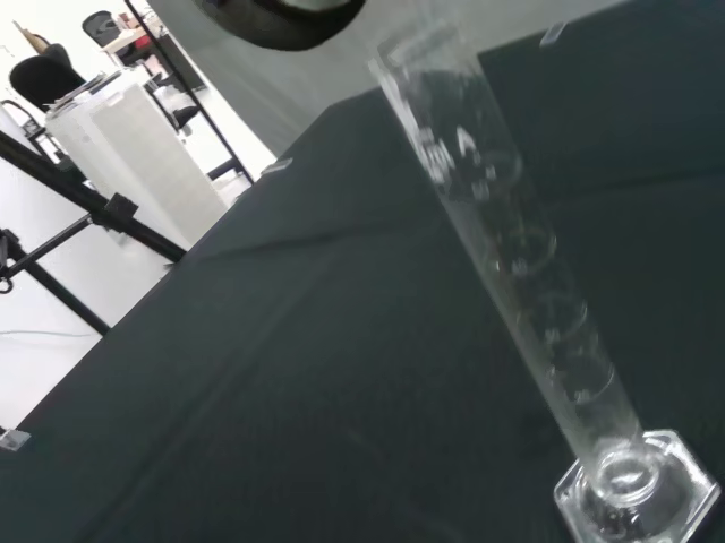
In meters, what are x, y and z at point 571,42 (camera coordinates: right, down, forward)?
(0.212, -0.238, 0.720)

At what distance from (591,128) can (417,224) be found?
6.15 inches

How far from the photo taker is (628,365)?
33.9 centimetres

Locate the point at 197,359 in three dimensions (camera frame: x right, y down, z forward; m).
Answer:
(-0.137, 0.071, 0.568)

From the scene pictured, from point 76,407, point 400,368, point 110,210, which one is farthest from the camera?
point 110,210

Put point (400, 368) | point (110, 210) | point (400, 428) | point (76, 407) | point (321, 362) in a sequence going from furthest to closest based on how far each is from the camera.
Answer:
point (110, 210) → point (76, 407) → point (321, 362) → point (400, 368) → point (400, 428)

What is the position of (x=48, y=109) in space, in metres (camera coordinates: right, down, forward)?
(-1.353, -0.699, 2.979)

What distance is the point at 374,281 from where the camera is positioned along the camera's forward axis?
0.527 metres

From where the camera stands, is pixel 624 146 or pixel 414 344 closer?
pixel 414 344

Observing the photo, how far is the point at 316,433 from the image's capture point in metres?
0.415

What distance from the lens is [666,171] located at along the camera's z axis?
1.489ft

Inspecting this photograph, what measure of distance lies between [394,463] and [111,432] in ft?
0.911

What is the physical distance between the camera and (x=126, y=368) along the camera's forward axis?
624 mm

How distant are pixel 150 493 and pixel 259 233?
0.332 metres

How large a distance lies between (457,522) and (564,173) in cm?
29.2

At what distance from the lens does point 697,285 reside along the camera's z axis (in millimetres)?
359

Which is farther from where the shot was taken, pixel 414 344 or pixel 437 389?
pixel 414 344

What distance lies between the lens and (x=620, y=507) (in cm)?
27.6

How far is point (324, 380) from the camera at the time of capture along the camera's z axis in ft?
1.491

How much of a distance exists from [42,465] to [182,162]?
2457 mm

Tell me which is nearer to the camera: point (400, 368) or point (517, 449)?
point (517, 449)

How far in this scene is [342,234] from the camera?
0.620 m

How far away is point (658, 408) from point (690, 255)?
0.357 ft
